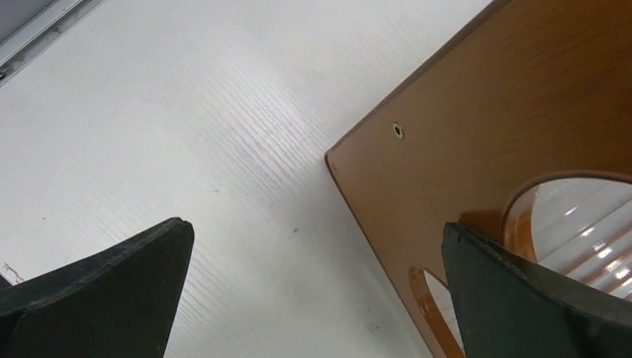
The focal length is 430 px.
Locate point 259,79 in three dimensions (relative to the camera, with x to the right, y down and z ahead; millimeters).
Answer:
(-39, -70, 303)

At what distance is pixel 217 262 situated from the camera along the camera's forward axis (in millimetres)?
290

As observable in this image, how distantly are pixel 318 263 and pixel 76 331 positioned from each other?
0.723ft

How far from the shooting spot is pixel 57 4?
12.01 inches

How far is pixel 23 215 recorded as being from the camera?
27.7cm

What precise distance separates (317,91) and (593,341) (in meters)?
0.264

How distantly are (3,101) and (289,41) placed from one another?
7.52 inches

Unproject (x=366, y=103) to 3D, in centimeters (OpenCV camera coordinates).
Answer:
(3.7, -5.5, 31.2)

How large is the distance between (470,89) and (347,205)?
0.196 meters

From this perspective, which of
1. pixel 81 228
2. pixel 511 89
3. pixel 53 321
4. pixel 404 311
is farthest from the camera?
pixel 404 311

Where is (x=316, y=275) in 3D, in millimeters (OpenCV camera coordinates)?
(0, 67, 297)

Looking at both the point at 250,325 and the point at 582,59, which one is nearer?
the point at 582,59

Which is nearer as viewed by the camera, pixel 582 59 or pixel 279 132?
pixel 582 59

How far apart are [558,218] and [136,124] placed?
0.314 m

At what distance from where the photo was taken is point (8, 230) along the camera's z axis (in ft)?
0.904

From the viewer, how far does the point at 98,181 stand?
28.5cm

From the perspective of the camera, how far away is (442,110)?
127 millimetres

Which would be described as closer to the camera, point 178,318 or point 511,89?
point 511,89

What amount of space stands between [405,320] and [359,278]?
0.045 meters

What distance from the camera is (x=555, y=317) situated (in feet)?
0.239

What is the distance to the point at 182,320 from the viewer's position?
0.284 meters

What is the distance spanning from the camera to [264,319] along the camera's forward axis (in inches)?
11.43

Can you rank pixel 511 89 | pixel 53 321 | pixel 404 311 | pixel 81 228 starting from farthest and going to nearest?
pixel 404 311 → pixel 81 228 → pixel 511 89 → pixel 53 321
